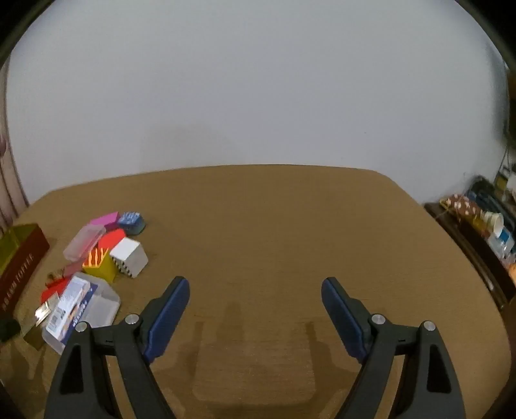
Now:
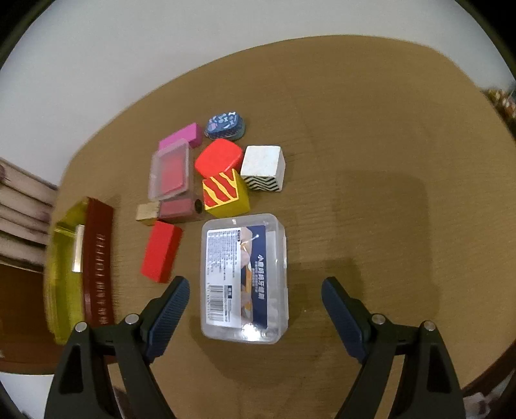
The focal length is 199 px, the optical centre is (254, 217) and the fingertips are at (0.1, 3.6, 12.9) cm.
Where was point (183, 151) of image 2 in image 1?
[97, 230]
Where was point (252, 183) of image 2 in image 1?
[117, 264]
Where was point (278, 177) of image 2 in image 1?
[130, 264]
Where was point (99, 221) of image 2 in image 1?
[35, 246]
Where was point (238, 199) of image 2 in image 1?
[99, 267]
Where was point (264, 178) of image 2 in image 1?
[120, 260]
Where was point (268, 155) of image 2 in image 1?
[129, 246]
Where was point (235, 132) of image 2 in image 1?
[132, 228]
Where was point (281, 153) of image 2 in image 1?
[140, 248]
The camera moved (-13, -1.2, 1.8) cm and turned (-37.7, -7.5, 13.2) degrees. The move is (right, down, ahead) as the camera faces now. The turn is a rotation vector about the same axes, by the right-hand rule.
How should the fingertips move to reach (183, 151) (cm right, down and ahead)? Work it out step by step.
Match in image 1: (97, 230)
Lens distortion: too large to triangulate
Estimated depth ≈ 21.8 cm
Right of the camera ≈ -8.4 cm
Down from the camera ≈ -7.9 cm
Offset = (right, down, depth) − fingertips = (-8.4, -7.9, 21.8) − (0.1, 3.6, 12.9) = (-8.5, -11.5, 8.9) cm
Between the fingers? no
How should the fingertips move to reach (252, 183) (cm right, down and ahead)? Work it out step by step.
Match in image 1: (117, 264)
Lens distortion: too large to triangulate
Estimated depth ≈ 18.4 cm
Right of the camera = (x − centre x) × depth ÷ focal length = (252 − 254) × 18.4 ÷ 199 = -0.2 cm
Down from the camera = (y − centre y) × depth ÷ focal length = (183 − 217) × 18.4 ÷ 199 = -3.1 cm
Offset = (right, down, depth) − fingertips = (-0.2, -3.1, 18.4) − (0.1, 3.6, 12.9) = (-0.3, -6.7, 5.5) cm
Between the fingers? no
